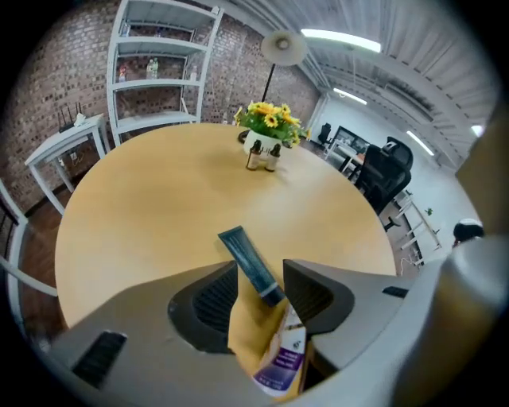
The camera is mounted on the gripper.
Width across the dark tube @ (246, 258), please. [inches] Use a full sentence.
The width across the dark tube @ (246, 258) works out to 1.1 in.
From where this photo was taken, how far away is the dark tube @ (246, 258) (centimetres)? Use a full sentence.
The dark tube @ (246, 258) is at a depth of 14.3 cm.
